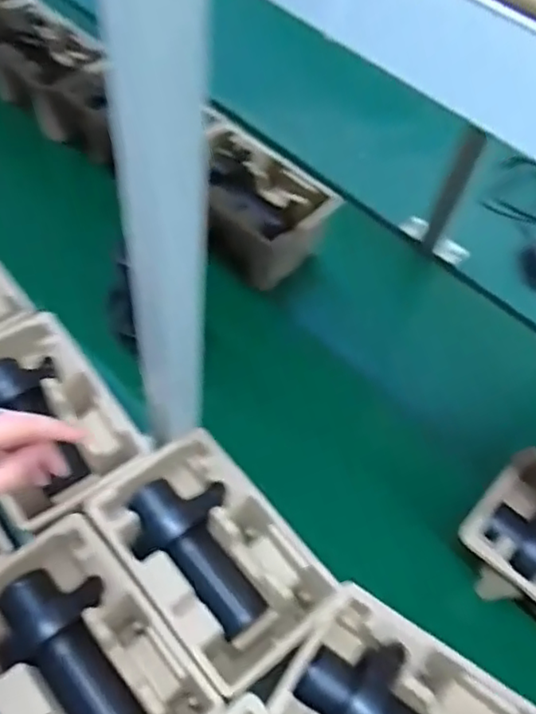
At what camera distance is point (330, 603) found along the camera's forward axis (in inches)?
22.12

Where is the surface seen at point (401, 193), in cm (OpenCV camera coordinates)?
(28.1, -34.2, 133.7)

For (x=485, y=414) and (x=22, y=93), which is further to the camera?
(x=22, y=93)

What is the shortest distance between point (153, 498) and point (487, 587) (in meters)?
0.377

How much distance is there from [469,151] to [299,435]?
446mm

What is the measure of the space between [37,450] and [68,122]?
77.9cm

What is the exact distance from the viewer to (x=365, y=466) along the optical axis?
0.890 meters

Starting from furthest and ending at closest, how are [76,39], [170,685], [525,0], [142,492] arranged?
[76,39] → [142,492] → [170,685] → [525,0]

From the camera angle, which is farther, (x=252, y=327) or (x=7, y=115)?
(x=7, y=115)

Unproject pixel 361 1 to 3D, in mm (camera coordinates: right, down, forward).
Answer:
(36, -139, 251)

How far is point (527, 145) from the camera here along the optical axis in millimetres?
222

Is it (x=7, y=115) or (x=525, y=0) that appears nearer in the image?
(x=525, y=0)

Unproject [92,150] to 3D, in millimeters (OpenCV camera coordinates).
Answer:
(-292, -341, 1039)

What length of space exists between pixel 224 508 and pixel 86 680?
19.7 cm

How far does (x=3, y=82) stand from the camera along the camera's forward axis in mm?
1083

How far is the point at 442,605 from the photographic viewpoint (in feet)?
2.745

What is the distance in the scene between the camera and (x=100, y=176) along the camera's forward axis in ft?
3.556

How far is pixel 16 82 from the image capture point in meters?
1.055

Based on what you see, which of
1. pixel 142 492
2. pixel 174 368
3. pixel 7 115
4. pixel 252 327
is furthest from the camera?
pixel 7 115

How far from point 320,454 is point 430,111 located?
0.684 metres

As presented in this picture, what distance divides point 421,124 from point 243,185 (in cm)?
44.6

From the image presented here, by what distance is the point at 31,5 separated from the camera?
3.578 feet

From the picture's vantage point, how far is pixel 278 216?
2.976ft
